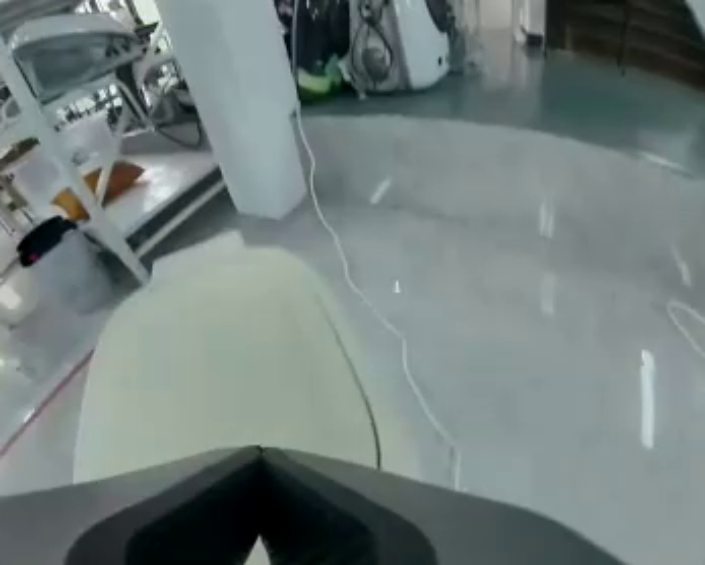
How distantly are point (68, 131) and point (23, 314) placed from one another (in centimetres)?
107.5

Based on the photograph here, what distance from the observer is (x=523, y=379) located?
555mm

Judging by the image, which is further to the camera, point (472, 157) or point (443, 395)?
point (472, 157)

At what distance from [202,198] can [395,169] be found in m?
0.626

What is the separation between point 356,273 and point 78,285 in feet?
2.740

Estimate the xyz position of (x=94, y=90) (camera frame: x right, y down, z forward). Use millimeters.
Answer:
(-612, -508, 518)

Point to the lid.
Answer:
(226, 350)

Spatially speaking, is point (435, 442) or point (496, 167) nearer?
point (435, 442)

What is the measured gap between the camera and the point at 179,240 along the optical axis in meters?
0.930

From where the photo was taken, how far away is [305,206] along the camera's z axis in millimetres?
998

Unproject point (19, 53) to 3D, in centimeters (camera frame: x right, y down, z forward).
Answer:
(-71.5, -56.3, 33.6)

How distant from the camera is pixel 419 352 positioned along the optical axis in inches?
23.98

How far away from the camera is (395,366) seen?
0.589 m

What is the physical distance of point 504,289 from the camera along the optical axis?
27.56 inches

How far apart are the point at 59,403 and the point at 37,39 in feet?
3.062

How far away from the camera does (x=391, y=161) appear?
33.15 inches

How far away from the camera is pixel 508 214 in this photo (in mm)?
805
